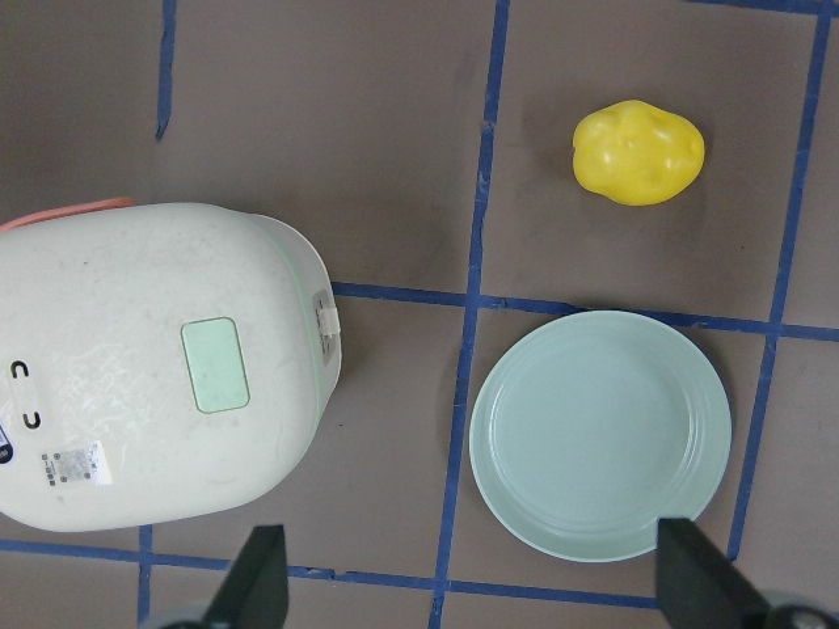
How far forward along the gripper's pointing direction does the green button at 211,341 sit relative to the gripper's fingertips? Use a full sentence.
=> In the pointing direction, the distance still to close between the jaws and the green button at 211,341 is 13.3 centimetres.
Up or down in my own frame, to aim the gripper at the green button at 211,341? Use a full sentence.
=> In the end effector's frame, pointing straight at the green button at 211,341 requires the gripper to move up.
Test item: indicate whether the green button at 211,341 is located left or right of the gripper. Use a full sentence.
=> The green button at 211,341 is positioned to the gripper's left.
